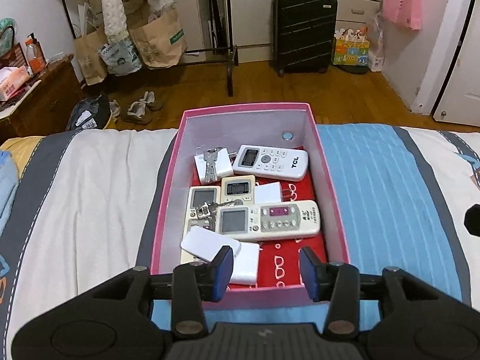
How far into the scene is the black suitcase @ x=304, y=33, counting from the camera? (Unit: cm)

Approx. 129 centimeters.

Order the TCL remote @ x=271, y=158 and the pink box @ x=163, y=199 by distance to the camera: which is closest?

The pink box.

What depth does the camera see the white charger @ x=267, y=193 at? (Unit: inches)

Approx. 16 inches.

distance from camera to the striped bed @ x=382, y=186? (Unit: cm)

Approx. 44 centimeters.

